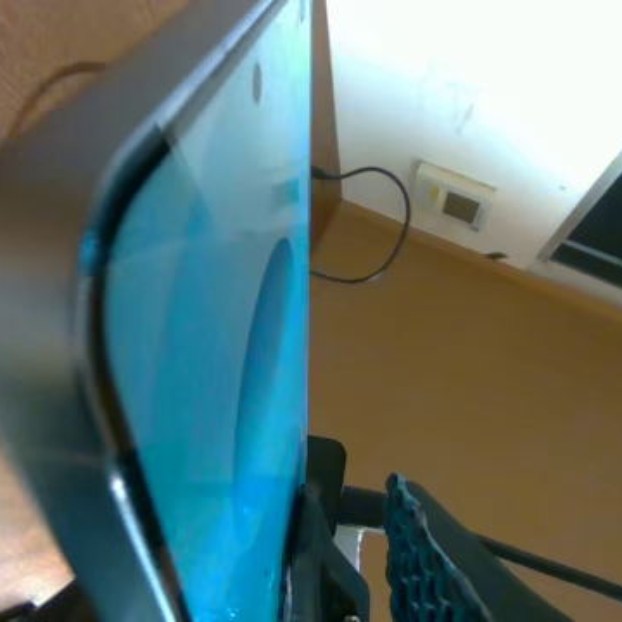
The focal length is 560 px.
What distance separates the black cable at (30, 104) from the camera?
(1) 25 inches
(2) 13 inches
2
